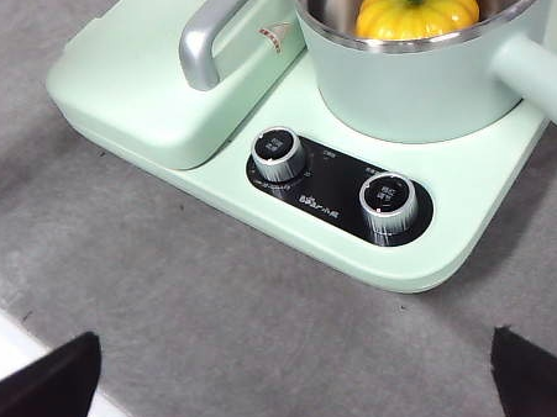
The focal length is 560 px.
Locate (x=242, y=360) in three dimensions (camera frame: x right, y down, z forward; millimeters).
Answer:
(-24, 102, 371)

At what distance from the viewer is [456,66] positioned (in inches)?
11.97

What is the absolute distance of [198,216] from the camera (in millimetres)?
448

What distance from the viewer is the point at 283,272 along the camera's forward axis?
0.399 m

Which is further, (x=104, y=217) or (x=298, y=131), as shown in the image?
(x=104, y=217)

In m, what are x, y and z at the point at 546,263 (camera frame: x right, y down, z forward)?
(0.171, 0.035, 0.353)

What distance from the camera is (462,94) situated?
32.3 centimetres

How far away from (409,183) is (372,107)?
57 millimetres

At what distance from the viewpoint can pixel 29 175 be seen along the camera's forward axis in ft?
1.719

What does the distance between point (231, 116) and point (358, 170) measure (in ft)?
0.337

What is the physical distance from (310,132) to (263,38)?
80mm

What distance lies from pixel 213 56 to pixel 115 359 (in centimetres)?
22.3

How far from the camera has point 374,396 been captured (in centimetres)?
33.6

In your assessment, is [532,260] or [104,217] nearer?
[532,260]

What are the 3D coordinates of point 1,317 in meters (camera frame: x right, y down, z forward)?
(-0.216, 0.086, 0.442)

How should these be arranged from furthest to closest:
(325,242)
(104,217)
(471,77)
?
(104,217), (325,242), (471,77)

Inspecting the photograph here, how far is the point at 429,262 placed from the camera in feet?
1.030

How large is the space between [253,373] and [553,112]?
0.236 m

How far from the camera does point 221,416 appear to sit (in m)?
0.354

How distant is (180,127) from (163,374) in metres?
0.169

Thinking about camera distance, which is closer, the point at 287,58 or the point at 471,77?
the point at 471,77

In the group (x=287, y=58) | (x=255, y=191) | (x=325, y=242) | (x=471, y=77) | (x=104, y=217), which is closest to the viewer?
(x=471, y=77)

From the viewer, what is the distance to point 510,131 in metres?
0.349
